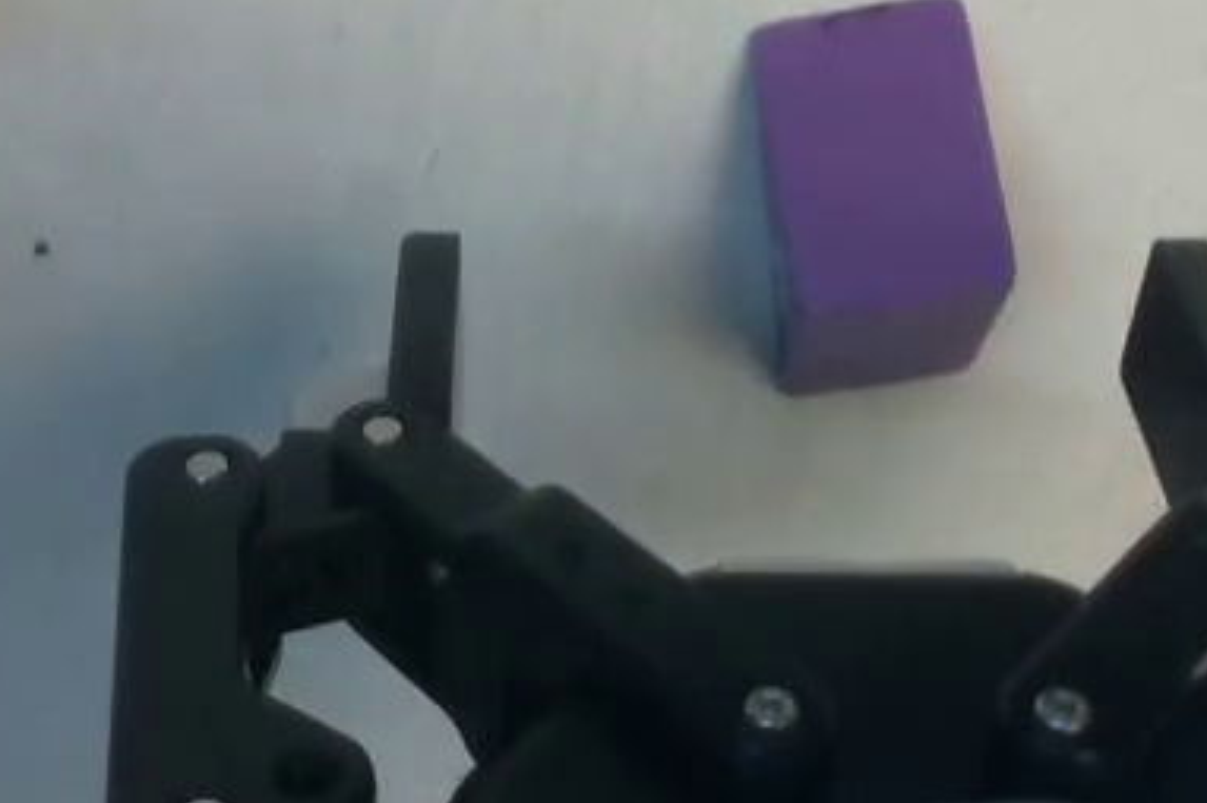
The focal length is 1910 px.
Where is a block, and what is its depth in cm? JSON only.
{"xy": [873, 188], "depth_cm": 25.2}
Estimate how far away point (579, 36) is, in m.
0.260
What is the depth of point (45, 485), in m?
0.298
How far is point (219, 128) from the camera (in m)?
0.266
